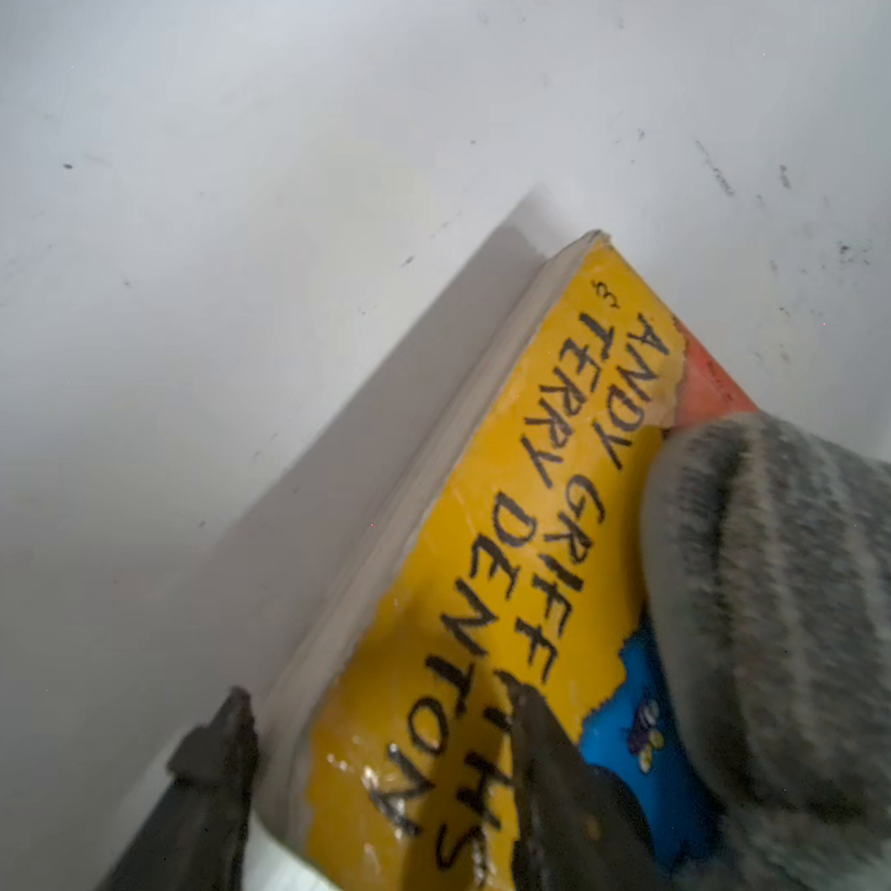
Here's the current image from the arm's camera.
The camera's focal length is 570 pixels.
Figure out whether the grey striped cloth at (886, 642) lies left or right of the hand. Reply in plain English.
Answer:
Compared with the jaws, the grey striped cloth at (886, 642) is off to the right.
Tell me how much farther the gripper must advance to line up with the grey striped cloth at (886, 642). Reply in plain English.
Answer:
Along where the gripper points, the separation between its tips and the grey striped cloth at (886, 642) is 0.3in.
